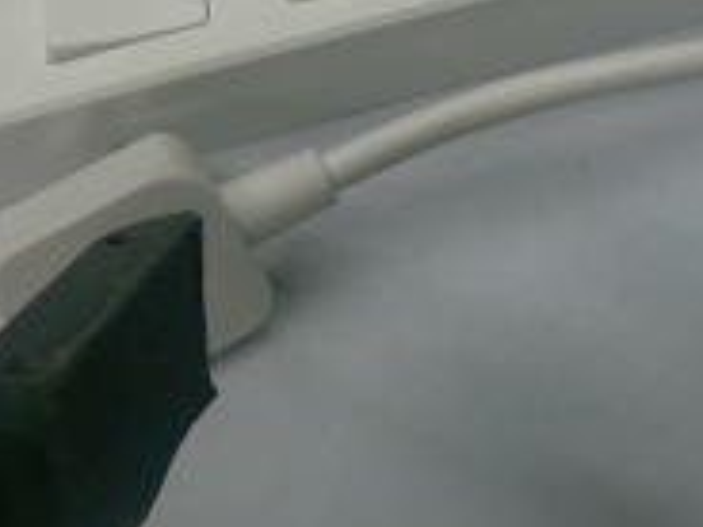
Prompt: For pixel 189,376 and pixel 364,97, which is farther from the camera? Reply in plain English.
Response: Between pixel 189,376 and pixel 364,97, the one lying at greater depth is pixel 364,97.

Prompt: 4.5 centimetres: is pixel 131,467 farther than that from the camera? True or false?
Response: True.

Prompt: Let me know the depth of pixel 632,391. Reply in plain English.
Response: In camera coordinates, pixel 632,391 has a depth of 13.6 centimetres.

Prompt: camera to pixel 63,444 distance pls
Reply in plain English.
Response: Pixel 63,444 appears at a camera distance of 6.9 centimetres.

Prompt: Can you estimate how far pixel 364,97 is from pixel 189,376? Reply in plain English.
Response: Measured in 3D, the distance from pixel 189,376 to pixel 364,97 is 8.3 centimetres.

